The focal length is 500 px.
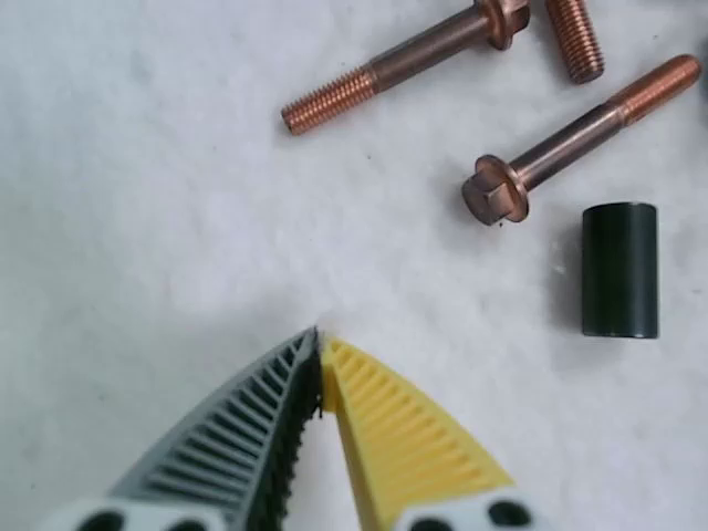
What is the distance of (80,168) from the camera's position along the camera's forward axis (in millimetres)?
145

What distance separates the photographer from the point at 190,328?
139 millimetres

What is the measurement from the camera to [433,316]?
0.445ft

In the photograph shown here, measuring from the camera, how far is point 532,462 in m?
0.13

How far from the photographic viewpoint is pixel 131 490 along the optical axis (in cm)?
8.3

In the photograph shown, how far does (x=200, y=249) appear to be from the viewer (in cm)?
14.1

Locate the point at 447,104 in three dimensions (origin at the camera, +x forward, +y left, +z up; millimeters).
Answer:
(141, -29, 44)

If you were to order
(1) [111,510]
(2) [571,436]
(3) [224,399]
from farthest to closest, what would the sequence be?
(2) [571,436]
(3) [224,399]
(1) [111,510]

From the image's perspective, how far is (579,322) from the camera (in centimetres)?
13.3

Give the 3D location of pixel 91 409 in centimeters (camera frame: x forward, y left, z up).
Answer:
(13.8, 7.0, -4.1)

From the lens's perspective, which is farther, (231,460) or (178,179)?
(178,179)

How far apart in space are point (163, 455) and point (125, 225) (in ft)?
0.25

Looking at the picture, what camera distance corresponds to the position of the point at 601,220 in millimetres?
125

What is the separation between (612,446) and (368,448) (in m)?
0.08

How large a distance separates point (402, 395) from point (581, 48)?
104 millimetres

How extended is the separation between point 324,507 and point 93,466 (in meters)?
0.06

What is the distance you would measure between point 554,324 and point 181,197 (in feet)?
0.36

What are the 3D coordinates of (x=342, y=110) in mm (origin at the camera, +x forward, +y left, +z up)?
(139, 1, 42)

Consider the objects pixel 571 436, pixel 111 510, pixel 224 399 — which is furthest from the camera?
pixel 571 436

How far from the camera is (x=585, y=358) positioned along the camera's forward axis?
0.13 meters

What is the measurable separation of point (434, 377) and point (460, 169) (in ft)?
0.19

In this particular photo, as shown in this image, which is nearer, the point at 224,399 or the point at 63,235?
the point at 224,399

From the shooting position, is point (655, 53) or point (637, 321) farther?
point (655, 53)
